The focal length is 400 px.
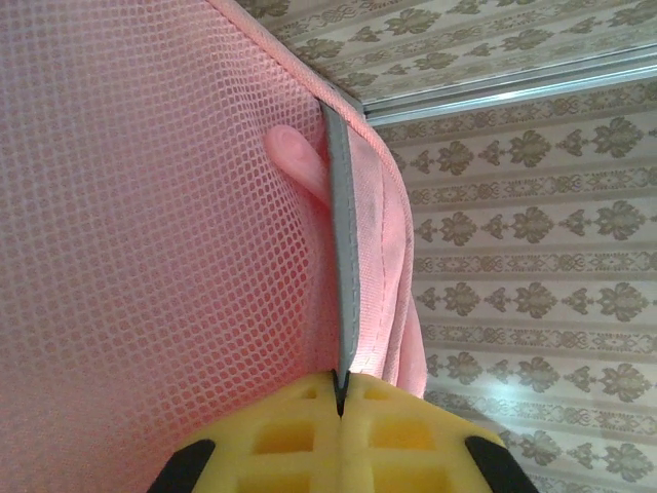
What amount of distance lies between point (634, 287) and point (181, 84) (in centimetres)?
80.9

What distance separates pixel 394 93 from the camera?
0.793 m

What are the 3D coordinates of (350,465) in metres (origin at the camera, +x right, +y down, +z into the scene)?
(0.003, 0.032, 0.058)

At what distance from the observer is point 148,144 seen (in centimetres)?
9.7

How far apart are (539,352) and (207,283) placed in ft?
2.608

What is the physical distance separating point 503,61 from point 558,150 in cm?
19.2

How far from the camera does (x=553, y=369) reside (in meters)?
0.739

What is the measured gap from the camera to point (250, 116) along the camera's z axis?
110 mm

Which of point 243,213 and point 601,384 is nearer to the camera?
point 243,213

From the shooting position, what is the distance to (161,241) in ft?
0.321

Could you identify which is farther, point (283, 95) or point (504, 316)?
point (504, 316)

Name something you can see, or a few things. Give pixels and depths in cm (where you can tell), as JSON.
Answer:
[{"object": "wallpapered wall", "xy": [534, 226], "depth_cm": 74.2}, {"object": "narrow grey strip", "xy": [343, 257]}]

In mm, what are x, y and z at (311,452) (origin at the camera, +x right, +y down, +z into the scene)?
(-3, 32, 61)

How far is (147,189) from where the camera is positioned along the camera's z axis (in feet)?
0.317

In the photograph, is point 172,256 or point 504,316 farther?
point 504,316

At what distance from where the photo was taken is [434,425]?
6.8 cm

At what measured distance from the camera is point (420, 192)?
833 millimetres
